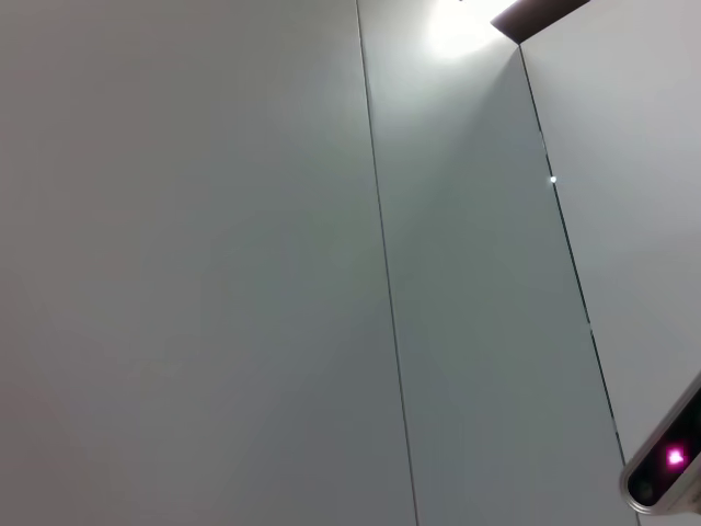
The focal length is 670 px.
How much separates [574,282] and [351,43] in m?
0.456

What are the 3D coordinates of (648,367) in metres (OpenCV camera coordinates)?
(0.398, 0.133, 0.878)

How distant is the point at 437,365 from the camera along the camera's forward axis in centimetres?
69.3

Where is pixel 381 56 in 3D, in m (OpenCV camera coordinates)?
(0.046, -0.251, 0.801)

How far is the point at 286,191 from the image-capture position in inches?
24.58

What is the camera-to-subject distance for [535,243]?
90.5cm

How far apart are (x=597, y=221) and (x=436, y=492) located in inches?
19.52

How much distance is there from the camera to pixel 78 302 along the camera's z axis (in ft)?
1.515

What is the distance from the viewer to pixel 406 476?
0.614 m

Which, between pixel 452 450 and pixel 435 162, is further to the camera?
pixel 435 162

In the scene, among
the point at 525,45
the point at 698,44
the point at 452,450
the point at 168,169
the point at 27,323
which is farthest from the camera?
the point at 525,45

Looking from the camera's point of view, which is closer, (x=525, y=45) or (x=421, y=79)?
(x=421, y=79)

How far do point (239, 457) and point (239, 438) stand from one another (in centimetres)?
1.4

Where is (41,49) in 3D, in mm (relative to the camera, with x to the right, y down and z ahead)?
(-227, -163, 507)

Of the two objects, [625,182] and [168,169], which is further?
[625,182]

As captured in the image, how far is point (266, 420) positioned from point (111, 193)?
0.212 metres

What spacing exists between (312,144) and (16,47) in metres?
0.275

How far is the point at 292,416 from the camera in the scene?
0.548 metres

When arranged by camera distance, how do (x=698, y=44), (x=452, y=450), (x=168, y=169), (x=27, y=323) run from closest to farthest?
(x=27, y=323) < (x=168, y=169) < (x=452, y=450) < (x=698, y=44)

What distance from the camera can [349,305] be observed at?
0.634 m

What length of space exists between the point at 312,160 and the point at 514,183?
1.214 feet

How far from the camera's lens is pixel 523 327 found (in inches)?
32.34

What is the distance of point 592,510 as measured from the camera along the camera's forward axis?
0.794 metres
